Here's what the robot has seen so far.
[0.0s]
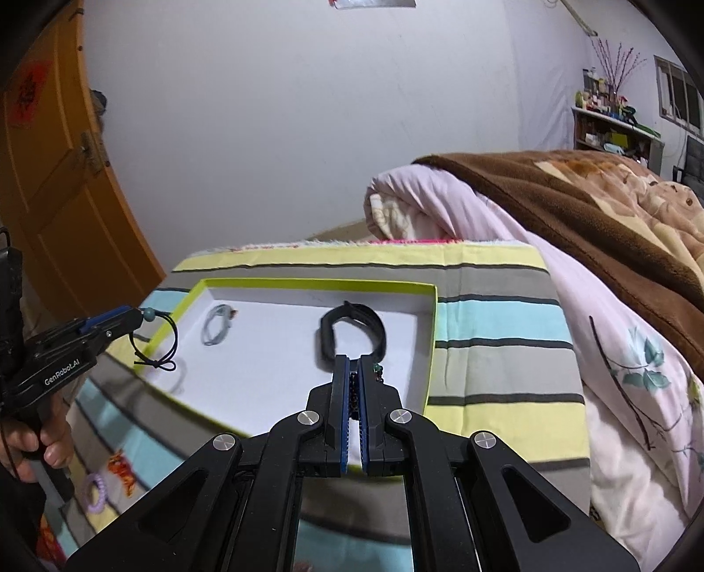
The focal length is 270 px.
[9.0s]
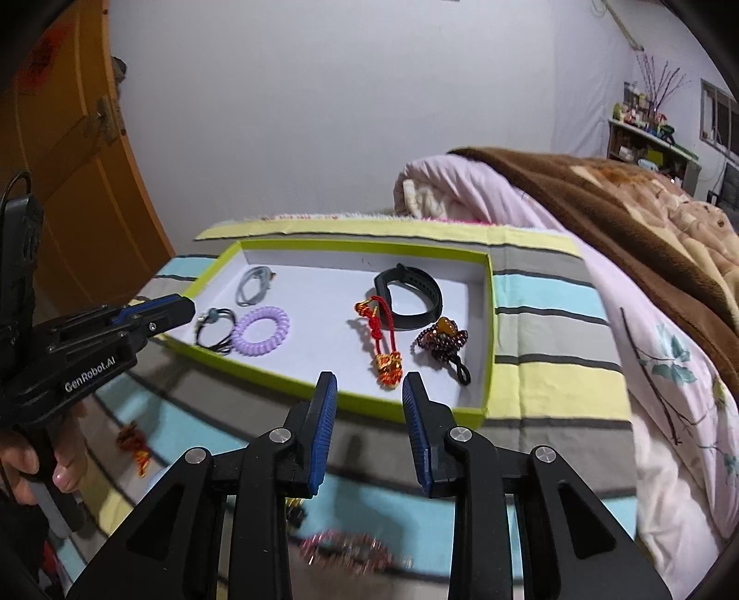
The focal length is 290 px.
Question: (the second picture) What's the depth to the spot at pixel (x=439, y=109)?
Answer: That's 1.045 m.

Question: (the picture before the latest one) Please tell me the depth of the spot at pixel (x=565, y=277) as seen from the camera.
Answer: Roughly 0.273 m.

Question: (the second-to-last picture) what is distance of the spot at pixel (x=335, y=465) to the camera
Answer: 0.064 m from the camera.

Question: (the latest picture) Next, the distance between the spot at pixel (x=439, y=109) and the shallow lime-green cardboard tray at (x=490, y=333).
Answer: I'd say 1.304 m.

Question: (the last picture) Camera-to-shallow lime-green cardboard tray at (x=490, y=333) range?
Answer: I'd say 0.180 m.

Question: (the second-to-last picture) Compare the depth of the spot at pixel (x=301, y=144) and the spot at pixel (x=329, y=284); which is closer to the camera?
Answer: I'd say the spot at pixel (x=329, y=284).

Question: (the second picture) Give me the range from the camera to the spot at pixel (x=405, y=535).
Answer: Somewhere near 0.118 m.

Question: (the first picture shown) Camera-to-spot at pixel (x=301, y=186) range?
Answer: Looks like 1.180 m.

